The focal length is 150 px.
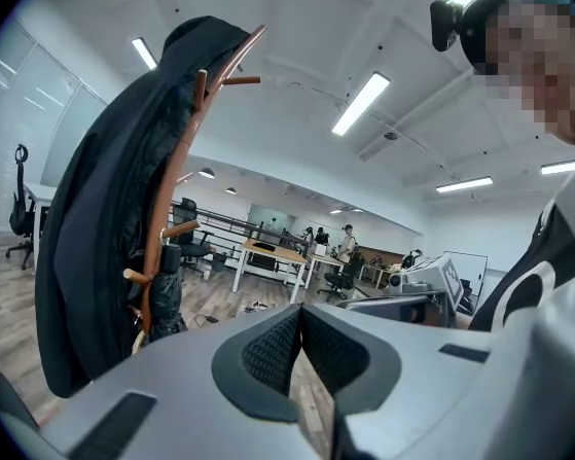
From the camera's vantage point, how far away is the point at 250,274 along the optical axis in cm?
331.6

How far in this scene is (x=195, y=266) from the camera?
2609mm

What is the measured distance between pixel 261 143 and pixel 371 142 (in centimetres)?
237.2

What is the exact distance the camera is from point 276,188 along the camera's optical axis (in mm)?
4285

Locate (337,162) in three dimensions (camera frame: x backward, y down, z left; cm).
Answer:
(-332.8, -159.0, -116.1)

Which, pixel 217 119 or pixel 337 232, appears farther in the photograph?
pixel 337 232

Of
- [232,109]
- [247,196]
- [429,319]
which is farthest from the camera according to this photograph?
[247,196]

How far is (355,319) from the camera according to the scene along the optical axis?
2.82 inches

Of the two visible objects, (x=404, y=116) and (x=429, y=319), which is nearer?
(x=429, y=319)

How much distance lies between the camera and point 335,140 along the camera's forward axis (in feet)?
10.679

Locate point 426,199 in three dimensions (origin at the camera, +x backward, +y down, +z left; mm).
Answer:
(-3654, -940, -4192)

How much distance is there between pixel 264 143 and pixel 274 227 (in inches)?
87.22

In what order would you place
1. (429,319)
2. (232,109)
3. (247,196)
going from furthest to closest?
1. (247,196)
2. (232,109)
3. (429,319)

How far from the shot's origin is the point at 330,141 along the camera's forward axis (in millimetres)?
3243

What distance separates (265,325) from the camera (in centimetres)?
7.2

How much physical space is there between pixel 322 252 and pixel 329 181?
1.721 m

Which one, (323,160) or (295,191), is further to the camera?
(295,191)

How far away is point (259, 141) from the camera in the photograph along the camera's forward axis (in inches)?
121.49

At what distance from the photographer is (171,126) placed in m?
0.237

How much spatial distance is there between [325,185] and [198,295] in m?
3.175

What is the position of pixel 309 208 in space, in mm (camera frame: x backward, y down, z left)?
(-4409, -625, -620)

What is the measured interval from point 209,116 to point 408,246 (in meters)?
6.835

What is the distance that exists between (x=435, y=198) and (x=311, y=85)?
14.573ft
